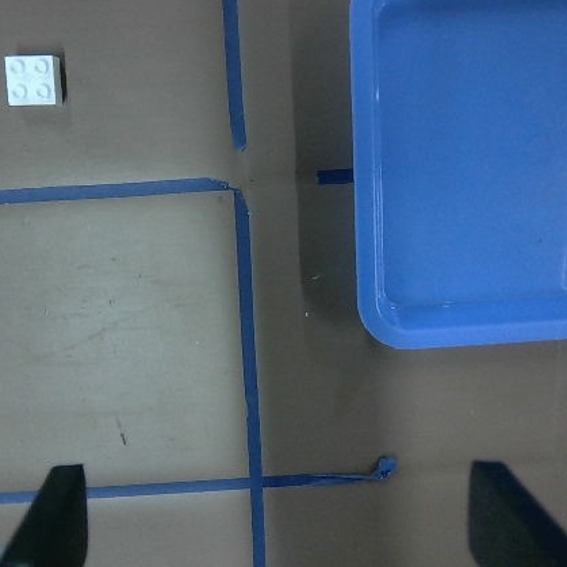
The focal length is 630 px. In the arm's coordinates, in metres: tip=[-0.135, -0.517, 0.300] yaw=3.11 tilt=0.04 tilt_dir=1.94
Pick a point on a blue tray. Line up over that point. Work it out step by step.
Blue tray: pixel (506, 60)
Spot straight below the gripper: (244, 258)
Error right in the image ≈ 0.186 m
Error up in the image ≈ 0.138 m
Image right, in the arm's axes = (cos(yaw), sin(yaw)) = (cos(3.11), sin(3.11)) = (-1.000, 0.032)
Image up, in the arm's axes = (-sin(yaw), cos(yaw)) = (-0.032, -1.000)
Move = error right × image right + error up × image up = 0.186 × (-1.000, 0.032) + 0.138 × (-0.032, -1.000) = (-0.190, -0.132) m
Target = tip + move = (-0.135, -0.517) + (-0.190, -0.132) = (-0.325, -0.649) m
Length of the move = √((-0.190)² + (-0.132)²) = 0.231 m
Lined up already (within 0.02 m)? 0.231 ≥ 0.02, so no
